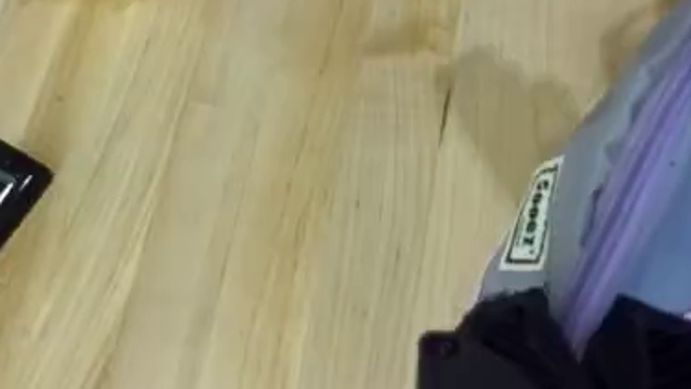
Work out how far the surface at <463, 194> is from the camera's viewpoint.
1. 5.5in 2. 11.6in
2
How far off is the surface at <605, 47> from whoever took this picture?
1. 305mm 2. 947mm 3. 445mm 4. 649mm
1
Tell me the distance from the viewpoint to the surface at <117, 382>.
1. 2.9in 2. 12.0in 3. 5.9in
2
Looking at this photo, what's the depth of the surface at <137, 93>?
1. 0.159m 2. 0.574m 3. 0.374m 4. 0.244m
3
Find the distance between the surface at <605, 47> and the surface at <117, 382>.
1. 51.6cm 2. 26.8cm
2
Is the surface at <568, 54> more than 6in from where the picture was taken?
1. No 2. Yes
2
